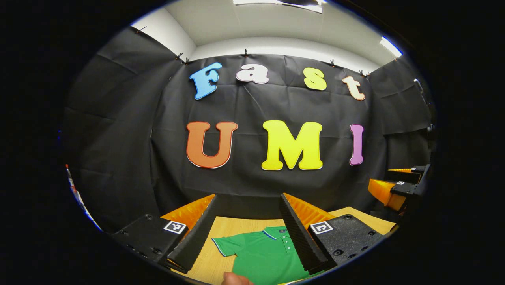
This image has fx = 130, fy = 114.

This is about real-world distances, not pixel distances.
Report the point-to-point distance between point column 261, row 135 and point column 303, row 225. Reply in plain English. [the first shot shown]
Somewhere around 600mm.

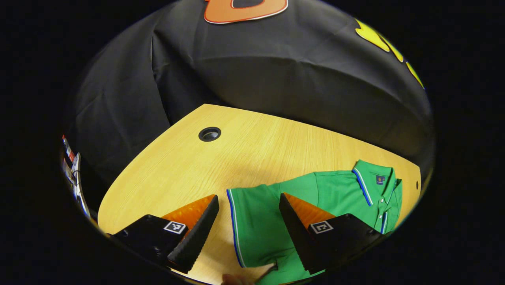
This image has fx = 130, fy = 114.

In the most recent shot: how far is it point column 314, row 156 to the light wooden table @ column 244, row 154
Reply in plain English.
Approximately 124mm.

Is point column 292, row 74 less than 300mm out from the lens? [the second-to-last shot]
no

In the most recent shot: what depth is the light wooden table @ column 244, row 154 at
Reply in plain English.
About 210mm from the camera.

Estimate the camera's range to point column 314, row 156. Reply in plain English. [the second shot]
About 204mm from the camera.

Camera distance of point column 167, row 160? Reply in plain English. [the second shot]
The camera is 193mm from point column 167, row 160.

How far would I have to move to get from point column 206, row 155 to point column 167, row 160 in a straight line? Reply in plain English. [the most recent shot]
Roughly 78mm.

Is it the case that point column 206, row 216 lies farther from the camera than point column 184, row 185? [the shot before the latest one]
no

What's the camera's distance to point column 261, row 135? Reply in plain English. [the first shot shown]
Roughly 659mm.

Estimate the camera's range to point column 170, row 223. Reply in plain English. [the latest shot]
Roughly 62mm.

